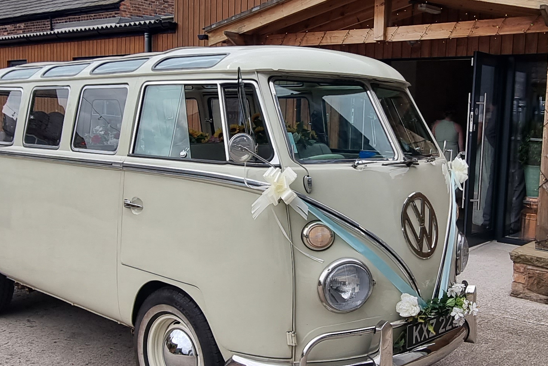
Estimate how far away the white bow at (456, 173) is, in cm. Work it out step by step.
Opposite edges: (459, 156), (459, 188)
True size ≈ 22.2 cm
Size in the image = 188 − 156 = 32 px
Focal length ≈ 680 px
Distance = focal length × true size / size in the image = 680 × 22.2 / 32 = 471.8 cm
